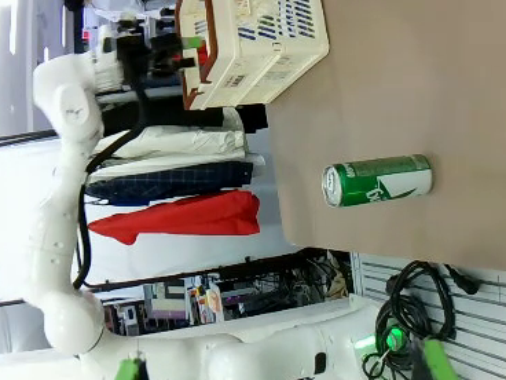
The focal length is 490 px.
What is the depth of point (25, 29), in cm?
538.4
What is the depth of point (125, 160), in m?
2.009
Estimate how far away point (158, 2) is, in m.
4.533
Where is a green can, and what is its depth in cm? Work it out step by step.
Location: (377, 181)
Edge pixels: (322, 188), (432, 174)
Span in pixels = sqrt((432 - 322)^2 + (188 - 174)^2) = 111 px
True span: about 14.0 cm
Depth = focal length * true span / span in pixels = 490 * 14.0 / 111 = 61.8 cm
